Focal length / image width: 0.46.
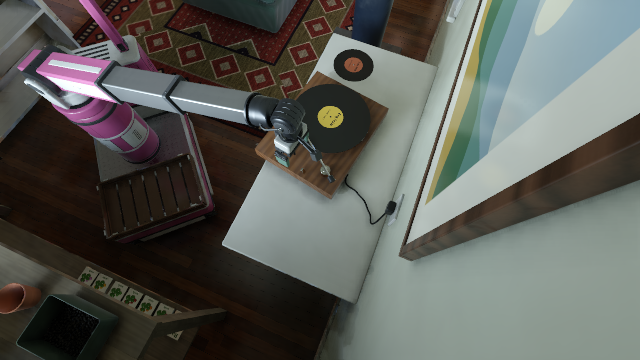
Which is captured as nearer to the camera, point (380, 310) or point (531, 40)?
point (531, 40)

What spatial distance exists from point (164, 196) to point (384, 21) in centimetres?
147.5

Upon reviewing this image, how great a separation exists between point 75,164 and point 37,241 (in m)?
0.641

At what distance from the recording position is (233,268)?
5.934ft

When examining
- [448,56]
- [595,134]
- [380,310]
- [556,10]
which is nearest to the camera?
[595,134]

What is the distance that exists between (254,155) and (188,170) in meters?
0.465

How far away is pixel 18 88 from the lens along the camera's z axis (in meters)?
2.118

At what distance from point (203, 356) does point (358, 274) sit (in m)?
1.177

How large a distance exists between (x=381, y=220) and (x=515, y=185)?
861mm

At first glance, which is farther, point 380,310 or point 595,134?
point 380,310

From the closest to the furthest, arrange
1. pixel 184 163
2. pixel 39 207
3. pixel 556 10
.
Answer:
pixel 556 10, pixel 184 163, pixel 39 207

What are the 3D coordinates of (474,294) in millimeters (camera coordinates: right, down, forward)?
(143, 106, 281)

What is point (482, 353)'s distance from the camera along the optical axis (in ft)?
0.770

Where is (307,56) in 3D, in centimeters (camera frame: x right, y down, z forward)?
(-9.8, -96.6, 237.6)

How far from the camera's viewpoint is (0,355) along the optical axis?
35.11 inches

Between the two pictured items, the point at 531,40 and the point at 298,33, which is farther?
the point at 298,33

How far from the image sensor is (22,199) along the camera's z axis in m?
1.939

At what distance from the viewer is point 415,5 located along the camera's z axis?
2.595m

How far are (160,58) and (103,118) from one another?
1233mm

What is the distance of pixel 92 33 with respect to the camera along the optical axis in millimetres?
2426

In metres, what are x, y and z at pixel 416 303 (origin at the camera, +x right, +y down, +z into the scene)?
(0.136, 0.174, 0.427)

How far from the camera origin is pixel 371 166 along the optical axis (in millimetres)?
1151

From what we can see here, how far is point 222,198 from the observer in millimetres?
1961
